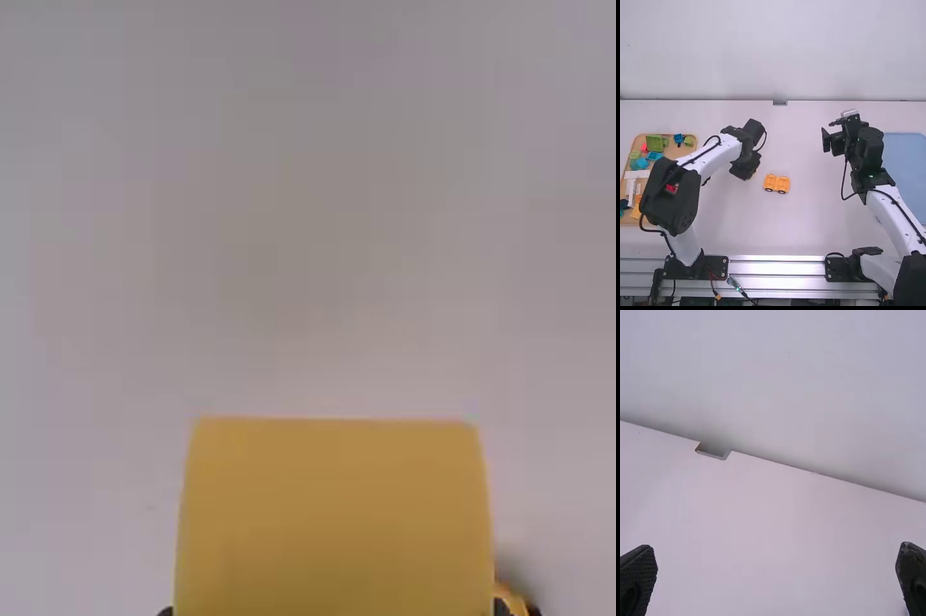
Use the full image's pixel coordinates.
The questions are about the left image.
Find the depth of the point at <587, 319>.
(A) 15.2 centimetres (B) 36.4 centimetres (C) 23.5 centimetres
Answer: (A)
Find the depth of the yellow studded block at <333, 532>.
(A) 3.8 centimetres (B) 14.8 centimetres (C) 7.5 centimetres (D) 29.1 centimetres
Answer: (C)
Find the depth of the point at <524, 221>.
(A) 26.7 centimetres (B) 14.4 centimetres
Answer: (B)
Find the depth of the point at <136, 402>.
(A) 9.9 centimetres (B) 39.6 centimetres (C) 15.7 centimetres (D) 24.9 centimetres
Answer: (C)
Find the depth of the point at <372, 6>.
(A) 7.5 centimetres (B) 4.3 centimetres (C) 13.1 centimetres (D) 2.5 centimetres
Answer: (C)
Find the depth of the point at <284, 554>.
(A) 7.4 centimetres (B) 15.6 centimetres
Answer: (A)
